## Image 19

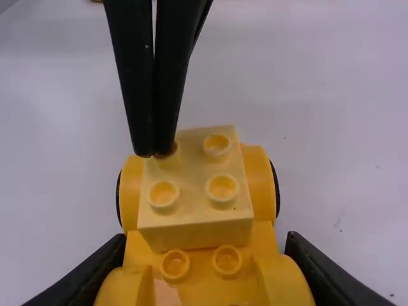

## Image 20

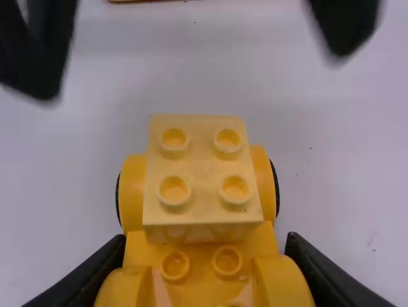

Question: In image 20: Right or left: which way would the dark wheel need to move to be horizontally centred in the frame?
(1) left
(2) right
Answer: (2)

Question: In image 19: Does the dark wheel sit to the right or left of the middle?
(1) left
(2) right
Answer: (2)

